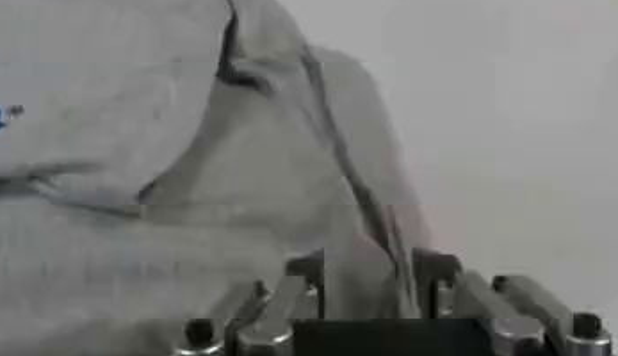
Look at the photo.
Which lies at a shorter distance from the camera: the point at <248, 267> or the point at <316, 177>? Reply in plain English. Between the point at <248, 267> and the point at <316, 177>, the lens is nearest to the point at <248, 267>.
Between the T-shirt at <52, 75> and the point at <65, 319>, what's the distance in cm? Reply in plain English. The direct distance between the T-shirt at <52, 75> and the point at <65, 319> works out to 17.5 centimeters.
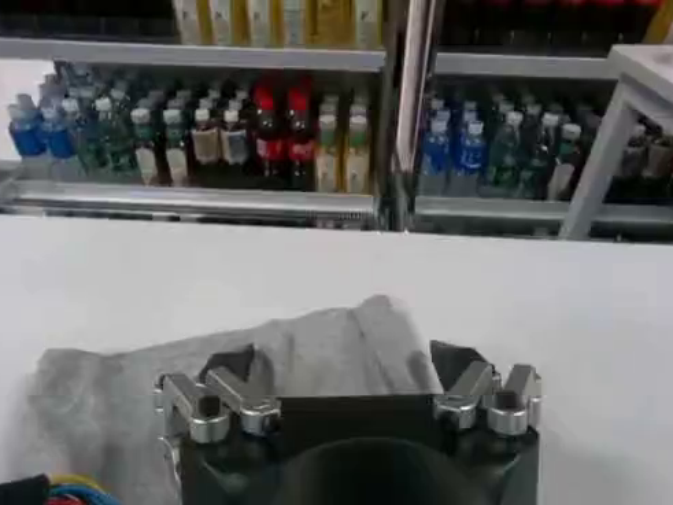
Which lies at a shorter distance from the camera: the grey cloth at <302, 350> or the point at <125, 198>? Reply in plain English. Between the grey cloth at <302, 350> and the point at <125, 198>, the lens is nearest to the grey cloth at <302, 350>.
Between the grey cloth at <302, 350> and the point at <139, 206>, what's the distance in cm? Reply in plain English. The direct distance between the grey cloth at <302, 350> and the point at <139, 206> works out to 97.1 centimeters.
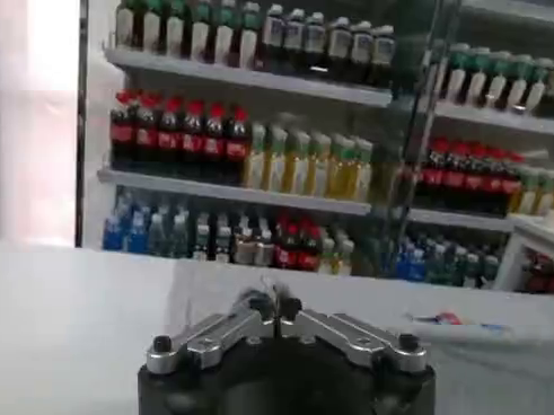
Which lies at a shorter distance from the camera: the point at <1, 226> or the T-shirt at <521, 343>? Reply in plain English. Between the point at <1, 226> and the T-shirt at <521, 343>, the lens is nearest to the T-shirt at <521, 343>.
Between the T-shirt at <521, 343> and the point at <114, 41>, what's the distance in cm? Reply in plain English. The direct distance between the T-shirt at <521, 343> and the point at <114, 41> works out to 119.2 centimeters.
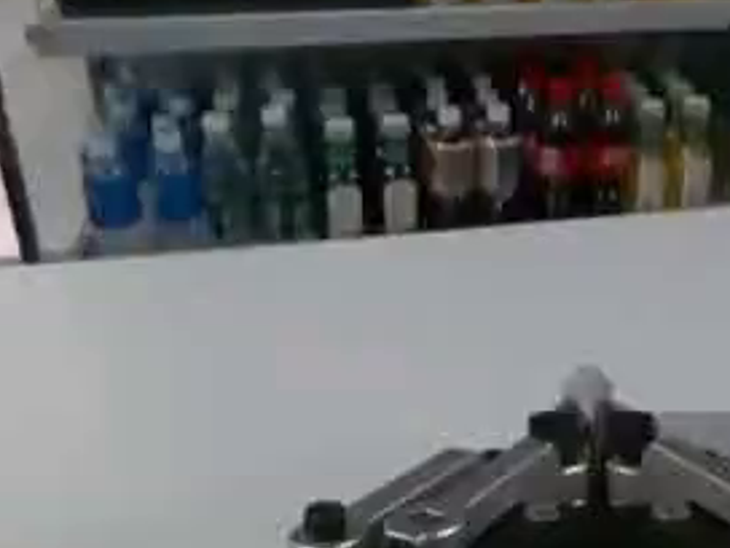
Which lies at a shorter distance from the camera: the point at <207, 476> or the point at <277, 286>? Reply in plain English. Between the point at <207, 476> and the point at <277, 286>, the lens is nearest to the point at <207, 476>.
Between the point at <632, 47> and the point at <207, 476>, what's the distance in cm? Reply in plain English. The direct distance between the point at <632, 47> and the point at <207, 476> works out to 121.4 centimeters.
